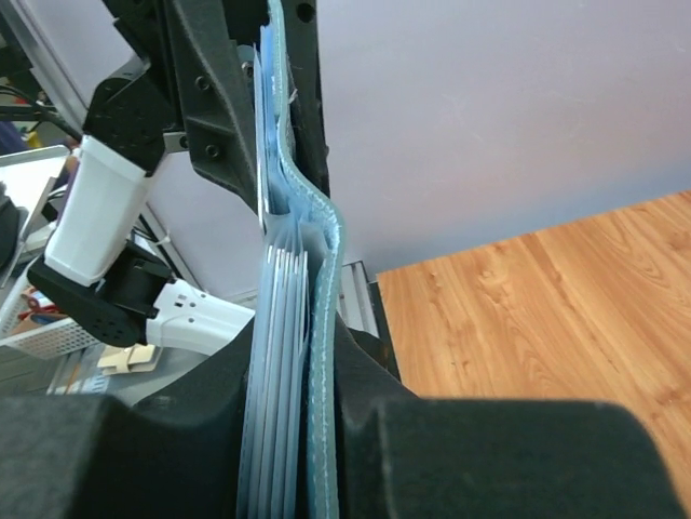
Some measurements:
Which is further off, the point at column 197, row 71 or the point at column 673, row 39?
the point at column 673, row 39
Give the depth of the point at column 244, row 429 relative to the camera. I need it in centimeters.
about 7.5 cm
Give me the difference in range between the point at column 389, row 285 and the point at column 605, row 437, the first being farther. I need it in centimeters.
about 73.8 cm
